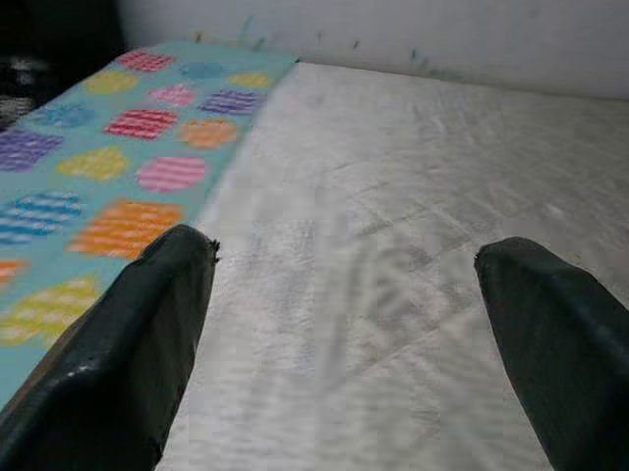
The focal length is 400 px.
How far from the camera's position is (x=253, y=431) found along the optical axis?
40.9cm

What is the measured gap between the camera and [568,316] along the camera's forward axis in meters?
0.068

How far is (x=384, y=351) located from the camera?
48.9 cm

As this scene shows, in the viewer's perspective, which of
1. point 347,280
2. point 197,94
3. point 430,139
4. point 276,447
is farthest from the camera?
point 197,94

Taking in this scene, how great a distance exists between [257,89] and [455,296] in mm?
782

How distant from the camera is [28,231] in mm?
620

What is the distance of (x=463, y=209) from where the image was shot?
726 mm

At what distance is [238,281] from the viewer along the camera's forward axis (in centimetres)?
56.2

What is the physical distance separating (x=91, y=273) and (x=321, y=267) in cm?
32.3

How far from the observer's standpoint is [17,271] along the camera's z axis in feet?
1.821

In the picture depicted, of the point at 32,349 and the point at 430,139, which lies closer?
the point at 32,349

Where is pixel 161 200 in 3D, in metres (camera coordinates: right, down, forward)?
(-0.266, -0.055, 0.698)

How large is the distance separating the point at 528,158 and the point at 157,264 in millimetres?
985

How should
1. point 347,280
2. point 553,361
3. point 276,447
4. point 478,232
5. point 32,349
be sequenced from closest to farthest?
point 553,361
point 276,447
point 32,349
point 347,280
point 478,232

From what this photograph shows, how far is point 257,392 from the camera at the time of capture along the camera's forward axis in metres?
0.440

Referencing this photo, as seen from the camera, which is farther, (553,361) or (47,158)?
(47,158)

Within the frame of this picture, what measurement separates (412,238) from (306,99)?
0.573 meters

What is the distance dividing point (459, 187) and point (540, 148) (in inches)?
12.28

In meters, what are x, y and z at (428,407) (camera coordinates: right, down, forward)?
(0.125, 0.192, 0.438)

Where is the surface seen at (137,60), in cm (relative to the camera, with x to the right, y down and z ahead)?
(-50.9, -49.4, 115.0)

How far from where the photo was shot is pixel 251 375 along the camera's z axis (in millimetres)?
455

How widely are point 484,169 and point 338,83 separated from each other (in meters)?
0.522

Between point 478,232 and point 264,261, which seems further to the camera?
point 478,232
